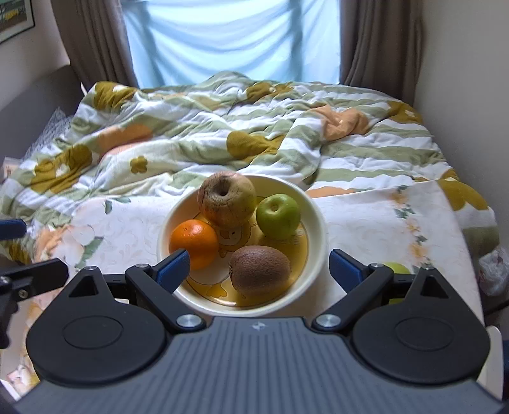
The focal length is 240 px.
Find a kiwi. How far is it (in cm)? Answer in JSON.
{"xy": [258, 269], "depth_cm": 22.3}
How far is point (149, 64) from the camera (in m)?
1.291
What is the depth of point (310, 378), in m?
0.037
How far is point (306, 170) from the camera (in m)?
0.614
